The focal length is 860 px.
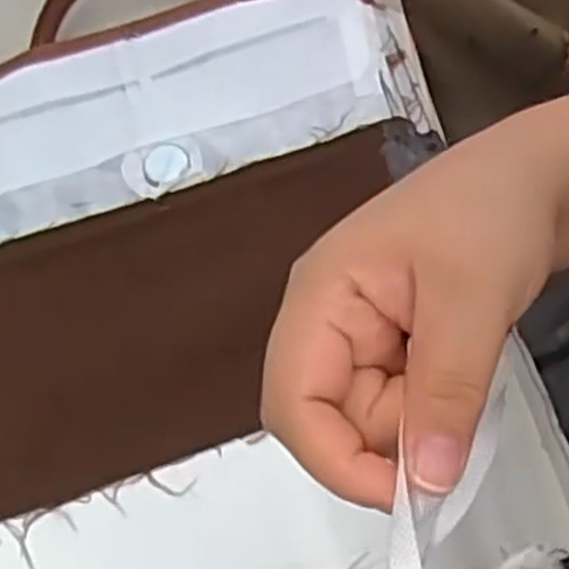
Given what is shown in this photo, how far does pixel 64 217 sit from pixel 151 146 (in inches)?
2.01

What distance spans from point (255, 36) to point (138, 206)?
102mm

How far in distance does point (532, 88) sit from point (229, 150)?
31.8 centimetres

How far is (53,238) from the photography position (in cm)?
41.3

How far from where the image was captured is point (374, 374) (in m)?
0.236

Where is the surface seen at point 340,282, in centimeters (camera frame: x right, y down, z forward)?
(1.5, -0.1, 22.6)

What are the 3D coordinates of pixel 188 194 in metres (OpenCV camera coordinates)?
(-0.042, -0.041, 0.410)

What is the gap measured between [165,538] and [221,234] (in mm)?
131

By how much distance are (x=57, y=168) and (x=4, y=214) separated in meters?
0.032

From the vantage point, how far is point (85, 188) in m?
0.422

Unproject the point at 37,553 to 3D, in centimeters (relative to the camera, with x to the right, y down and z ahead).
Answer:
(-9.5, 10.7, 36.1)

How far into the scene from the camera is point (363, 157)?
397 mm

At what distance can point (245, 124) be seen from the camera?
420 millimetres

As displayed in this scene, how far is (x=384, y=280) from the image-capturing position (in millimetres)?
228

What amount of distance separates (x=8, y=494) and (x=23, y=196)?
0.451 ft

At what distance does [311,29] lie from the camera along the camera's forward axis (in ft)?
1.406

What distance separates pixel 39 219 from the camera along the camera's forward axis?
1.381 feet

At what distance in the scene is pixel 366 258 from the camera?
0.752 feet
